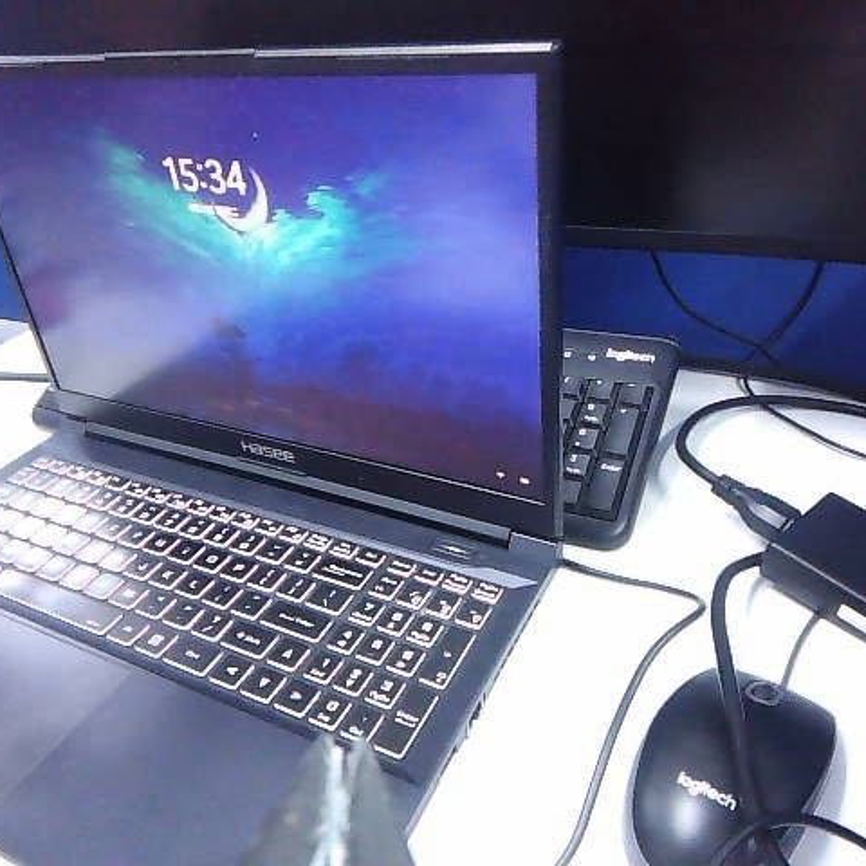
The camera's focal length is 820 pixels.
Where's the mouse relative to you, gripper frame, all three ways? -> Right: 9.8 cm, then down: 17.2 cm, then forward: 11.3 cm
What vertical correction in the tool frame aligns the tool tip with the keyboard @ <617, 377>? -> Down: 15.2 cm
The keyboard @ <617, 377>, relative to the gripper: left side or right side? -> Right
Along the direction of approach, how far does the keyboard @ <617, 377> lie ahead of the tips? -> 38.3 cm
